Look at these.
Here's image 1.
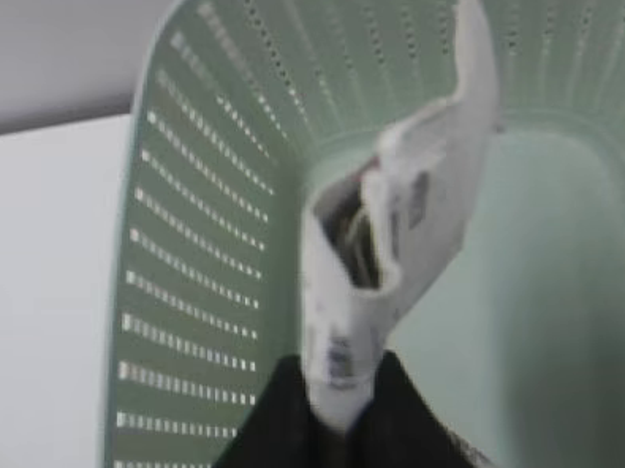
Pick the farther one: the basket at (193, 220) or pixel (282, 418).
The basket at (193, 220)
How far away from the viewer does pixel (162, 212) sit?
About 8.5 inches
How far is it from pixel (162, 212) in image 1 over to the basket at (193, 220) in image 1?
About 0.6 inches
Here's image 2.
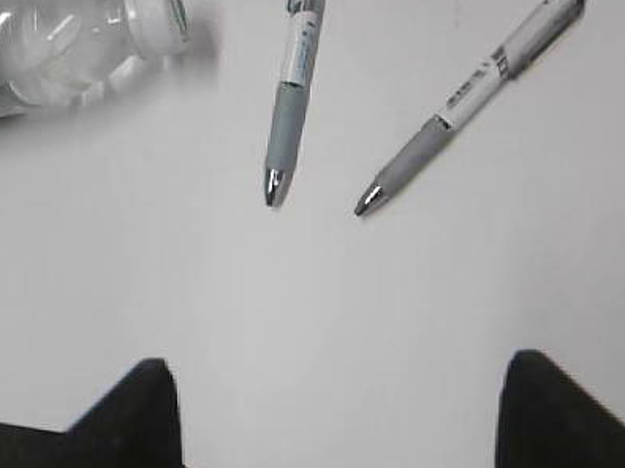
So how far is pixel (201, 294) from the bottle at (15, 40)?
About 5.1 inches
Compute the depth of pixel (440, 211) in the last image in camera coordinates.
About 13.1 inches
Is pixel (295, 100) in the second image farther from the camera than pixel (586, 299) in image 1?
Yes
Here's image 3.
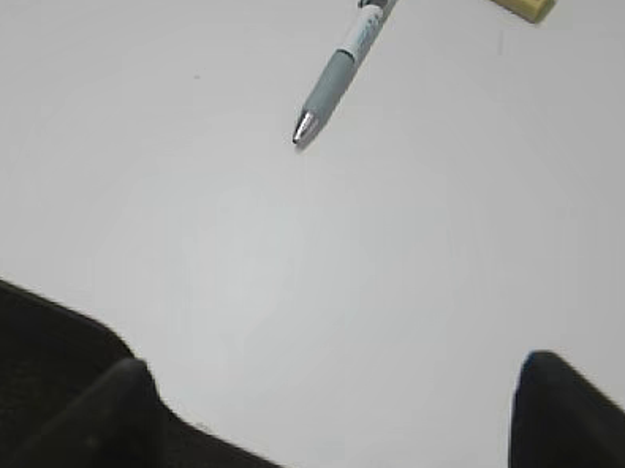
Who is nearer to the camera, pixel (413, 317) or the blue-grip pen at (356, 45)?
Pixel (413, 317)
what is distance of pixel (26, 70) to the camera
About 15.4 inches
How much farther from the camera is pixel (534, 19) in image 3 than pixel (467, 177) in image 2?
2.6 inches
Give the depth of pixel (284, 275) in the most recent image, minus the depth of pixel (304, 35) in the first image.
4.1 inches
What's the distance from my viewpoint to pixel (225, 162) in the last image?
About 14.5 inches
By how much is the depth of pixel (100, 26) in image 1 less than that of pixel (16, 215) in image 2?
4.2 inches
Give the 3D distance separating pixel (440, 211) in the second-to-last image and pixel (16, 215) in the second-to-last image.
About 7.7 inches
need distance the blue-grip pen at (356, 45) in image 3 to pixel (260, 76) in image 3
About 2.0 inches
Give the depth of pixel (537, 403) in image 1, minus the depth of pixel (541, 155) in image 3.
-5.1 inches
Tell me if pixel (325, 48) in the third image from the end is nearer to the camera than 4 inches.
No
